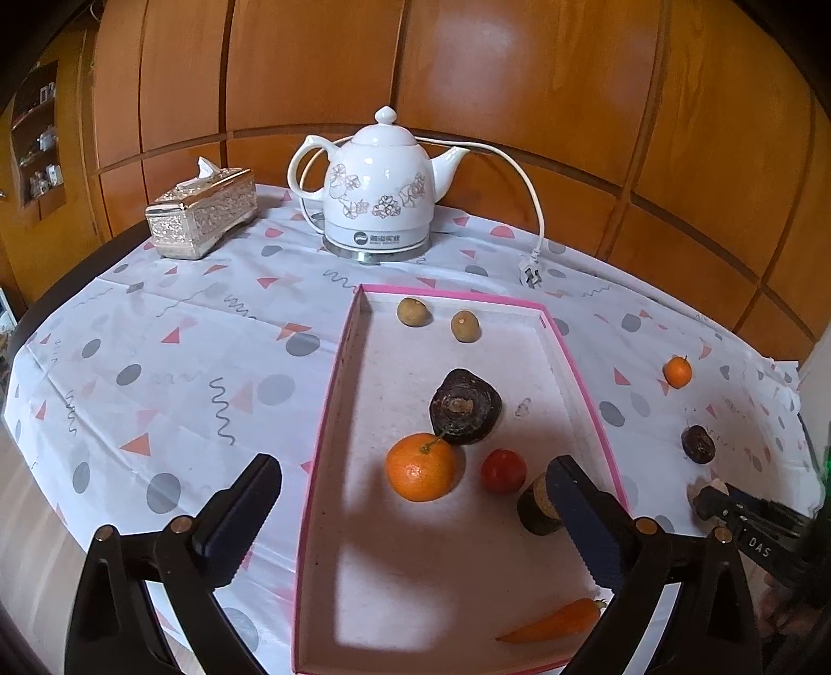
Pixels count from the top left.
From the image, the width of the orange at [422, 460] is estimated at 39 mm.
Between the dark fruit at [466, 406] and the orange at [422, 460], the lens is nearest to the orange.
